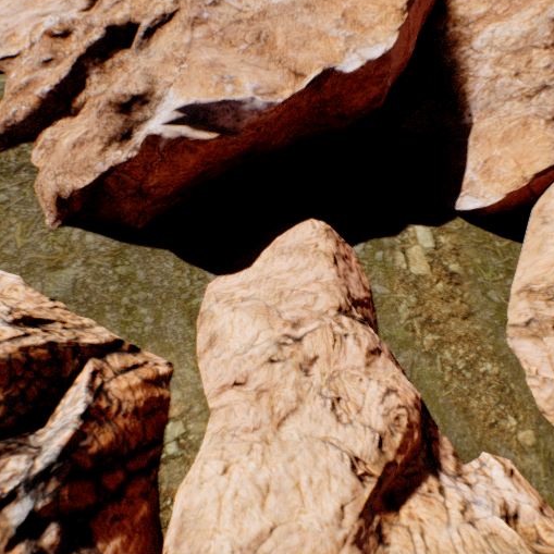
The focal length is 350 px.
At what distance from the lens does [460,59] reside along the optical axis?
108 feet

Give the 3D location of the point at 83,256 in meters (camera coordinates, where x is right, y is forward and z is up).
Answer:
(-10.50, 19.59, 1.08)

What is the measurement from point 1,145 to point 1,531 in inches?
850

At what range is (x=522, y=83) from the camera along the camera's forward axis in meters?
28.7

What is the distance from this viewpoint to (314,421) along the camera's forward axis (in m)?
13.7

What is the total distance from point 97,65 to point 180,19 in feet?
20.8

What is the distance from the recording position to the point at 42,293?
1820 centimetres

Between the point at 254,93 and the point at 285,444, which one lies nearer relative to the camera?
the point at 285,444

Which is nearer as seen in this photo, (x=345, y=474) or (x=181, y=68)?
(x=345, y=474)

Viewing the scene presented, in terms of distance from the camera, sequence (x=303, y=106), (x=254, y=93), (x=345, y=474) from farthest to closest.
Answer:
(x=303, y=106), (x=254, y=93), (x=345, y=474)

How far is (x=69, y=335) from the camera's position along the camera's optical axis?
47.4 ft

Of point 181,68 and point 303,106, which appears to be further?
point 303,106

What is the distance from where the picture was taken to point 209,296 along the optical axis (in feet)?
62.5

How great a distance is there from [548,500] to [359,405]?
1106 cm

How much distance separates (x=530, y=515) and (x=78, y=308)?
899 inches

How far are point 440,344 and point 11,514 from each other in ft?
64.1

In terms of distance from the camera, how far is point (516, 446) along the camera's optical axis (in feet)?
55.0

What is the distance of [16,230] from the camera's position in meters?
19.9

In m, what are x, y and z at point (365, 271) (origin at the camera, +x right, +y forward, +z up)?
(5.67, 21.97, 0.31)

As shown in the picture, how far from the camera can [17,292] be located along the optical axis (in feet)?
57.2

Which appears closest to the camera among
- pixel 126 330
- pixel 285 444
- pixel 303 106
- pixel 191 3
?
pixel 285 444

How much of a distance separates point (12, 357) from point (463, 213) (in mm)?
27903

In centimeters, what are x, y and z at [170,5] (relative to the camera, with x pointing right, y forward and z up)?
(-725, 2477, 1856)
